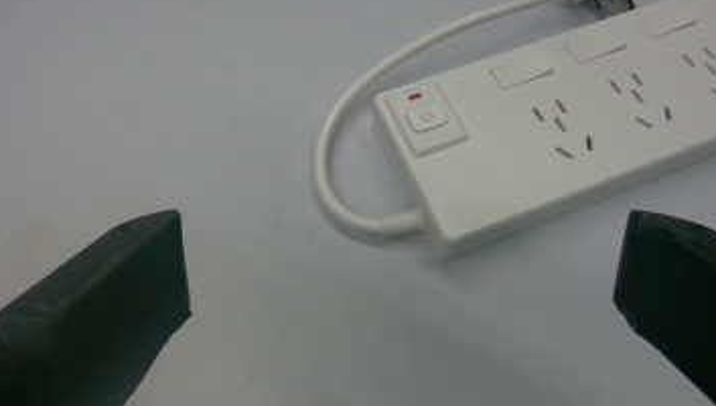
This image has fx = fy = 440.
From where the camera sits, does the spot at pixel <118, 102> lie nearer than the spot at pixel <652, 185>? -> Nope.
The spot at pixel <327, 394> vs the spot at pixel <601, 33>: is the first one farther from the camera? -> Nope.
depth of the spot at pixel <386, 124>
Report lengths in centimetres. -> 21.4
